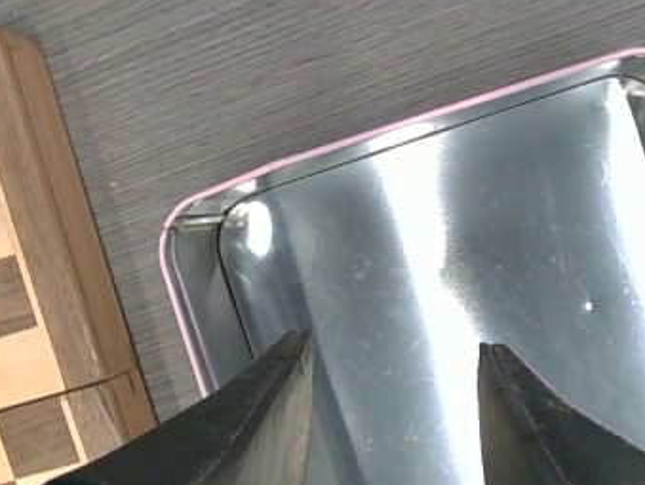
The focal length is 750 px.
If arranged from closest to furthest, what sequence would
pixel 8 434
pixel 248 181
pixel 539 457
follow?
pixel 539 457 → pixel 248 181 → pixel 8 434

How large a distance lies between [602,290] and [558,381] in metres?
0.039

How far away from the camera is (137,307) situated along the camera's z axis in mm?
321

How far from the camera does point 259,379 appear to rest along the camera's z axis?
0.120m

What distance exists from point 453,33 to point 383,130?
0.071 m

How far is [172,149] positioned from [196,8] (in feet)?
0.187

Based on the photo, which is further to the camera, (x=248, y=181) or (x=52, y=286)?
(x=52, y=286)

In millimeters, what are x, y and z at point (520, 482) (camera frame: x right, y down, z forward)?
(26, 31, 94)

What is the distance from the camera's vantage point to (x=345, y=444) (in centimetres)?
29.9

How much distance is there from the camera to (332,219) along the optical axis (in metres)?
0.295

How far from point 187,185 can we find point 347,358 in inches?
3.77

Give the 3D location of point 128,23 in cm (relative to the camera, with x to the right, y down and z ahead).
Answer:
(-7.8, -8.8, 31.5)

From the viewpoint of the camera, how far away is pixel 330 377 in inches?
11.77

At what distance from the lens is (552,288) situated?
0.276 m

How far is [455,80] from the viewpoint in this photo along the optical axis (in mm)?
283

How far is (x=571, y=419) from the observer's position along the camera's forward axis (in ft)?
0.319

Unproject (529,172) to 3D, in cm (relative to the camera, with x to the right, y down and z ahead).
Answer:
(7.8, -2.7, 27.5)

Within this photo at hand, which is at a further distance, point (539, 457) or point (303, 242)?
point (303, 242)

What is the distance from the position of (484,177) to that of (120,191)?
0.150m

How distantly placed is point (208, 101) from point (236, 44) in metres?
0.025

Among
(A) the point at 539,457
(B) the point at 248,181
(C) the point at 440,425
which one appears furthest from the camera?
(C) the point at 440,425

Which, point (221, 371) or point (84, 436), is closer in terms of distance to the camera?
point (221, 371)

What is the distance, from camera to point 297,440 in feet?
0.424
